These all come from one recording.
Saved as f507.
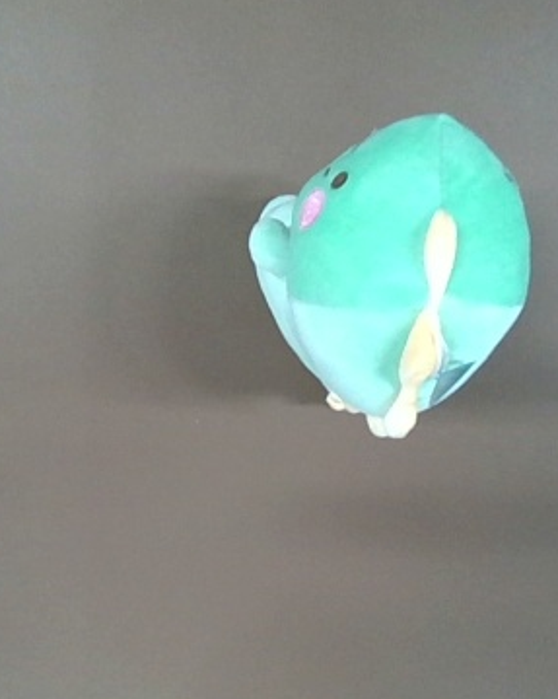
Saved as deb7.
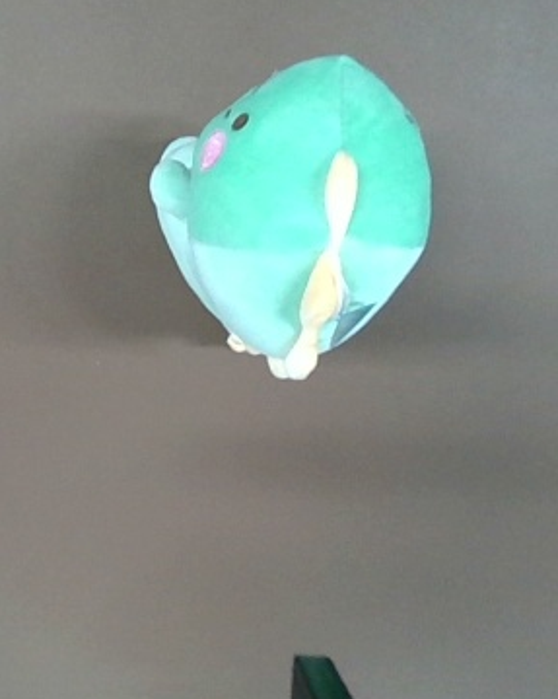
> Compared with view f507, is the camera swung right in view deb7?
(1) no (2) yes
(2)
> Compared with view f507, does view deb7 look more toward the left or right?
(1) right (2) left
(1)
